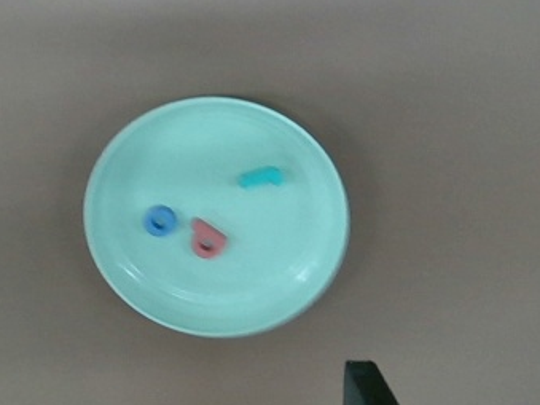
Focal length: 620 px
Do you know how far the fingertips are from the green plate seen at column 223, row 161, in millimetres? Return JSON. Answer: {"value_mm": 314}
